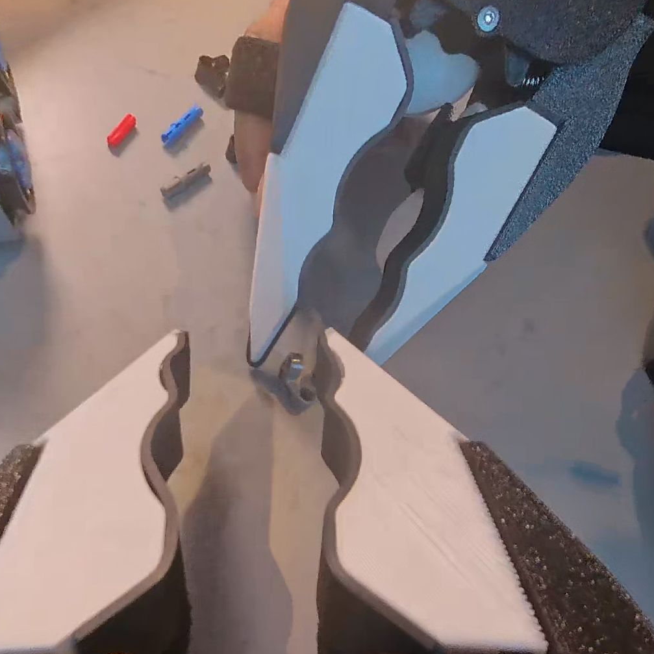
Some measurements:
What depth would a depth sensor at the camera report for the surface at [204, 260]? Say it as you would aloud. nineteen centimetres
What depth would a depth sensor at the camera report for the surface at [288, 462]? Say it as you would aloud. seventeen centimetres
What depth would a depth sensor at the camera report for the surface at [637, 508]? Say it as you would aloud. twenty-two centimetres
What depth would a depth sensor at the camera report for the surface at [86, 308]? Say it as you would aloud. sixteen centimetres
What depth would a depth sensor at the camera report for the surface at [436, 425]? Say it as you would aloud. ten centimetres
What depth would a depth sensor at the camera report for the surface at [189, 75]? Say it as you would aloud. twenty-three centimetres
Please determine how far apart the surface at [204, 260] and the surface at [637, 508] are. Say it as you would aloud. twenty centimetres
